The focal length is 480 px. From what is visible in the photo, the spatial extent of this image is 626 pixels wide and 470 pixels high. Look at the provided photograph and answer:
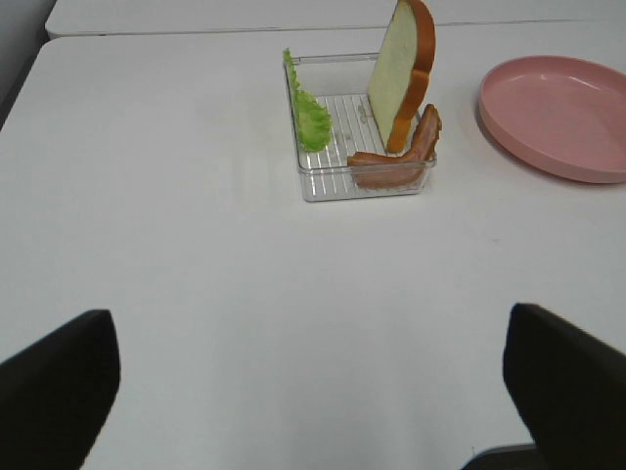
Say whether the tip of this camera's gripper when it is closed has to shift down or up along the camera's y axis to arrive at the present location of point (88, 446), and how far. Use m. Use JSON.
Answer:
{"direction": "down", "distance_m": 0.019}

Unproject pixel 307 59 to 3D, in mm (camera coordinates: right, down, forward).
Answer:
(-4, -179, 562)

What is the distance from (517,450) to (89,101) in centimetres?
55.5

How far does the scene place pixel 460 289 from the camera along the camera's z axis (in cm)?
41.1

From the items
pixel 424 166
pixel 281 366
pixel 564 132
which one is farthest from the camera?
pixel 564 132

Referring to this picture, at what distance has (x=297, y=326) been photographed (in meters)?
0.39

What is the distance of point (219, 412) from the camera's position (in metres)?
0.34

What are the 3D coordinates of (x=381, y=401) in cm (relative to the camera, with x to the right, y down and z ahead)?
(5.1, 13.4, 34.7)

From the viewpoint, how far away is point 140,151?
0.52 m

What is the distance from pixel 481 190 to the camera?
489mm

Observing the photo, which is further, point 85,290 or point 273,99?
point 273,99

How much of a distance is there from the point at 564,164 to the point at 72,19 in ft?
2.21

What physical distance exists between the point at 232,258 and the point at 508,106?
0.37m

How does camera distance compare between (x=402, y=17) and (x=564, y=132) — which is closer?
(x=402, y=17)

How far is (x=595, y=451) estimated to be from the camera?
0.289 feet

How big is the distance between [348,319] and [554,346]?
11.65 inches

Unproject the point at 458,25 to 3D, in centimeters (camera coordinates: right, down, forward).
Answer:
(21.3, -27.2, 70.6)

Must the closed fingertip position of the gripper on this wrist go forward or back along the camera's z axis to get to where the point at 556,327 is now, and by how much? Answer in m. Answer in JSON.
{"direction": "back", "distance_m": 0.018}

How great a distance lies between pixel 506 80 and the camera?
23.35 inches

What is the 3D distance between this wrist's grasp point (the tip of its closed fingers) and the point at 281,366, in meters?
0.26

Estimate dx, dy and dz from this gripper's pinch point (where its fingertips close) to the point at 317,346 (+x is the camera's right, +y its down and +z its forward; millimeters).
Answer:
(5, 71, 254)

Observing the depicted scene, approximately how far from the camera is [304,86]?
23.14 inches

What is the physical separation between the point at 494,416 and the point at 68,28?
704mm

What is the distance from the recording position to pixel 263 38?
67.5 centimetres

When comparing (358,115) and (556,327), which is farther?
(358,115)

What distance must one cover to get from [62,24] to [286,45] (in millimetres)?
321

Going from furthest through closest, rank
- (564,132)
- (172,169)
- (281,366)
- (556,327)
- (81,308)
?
(564,132)
(172,169)
(81,308)
(281,366)
(556,327)
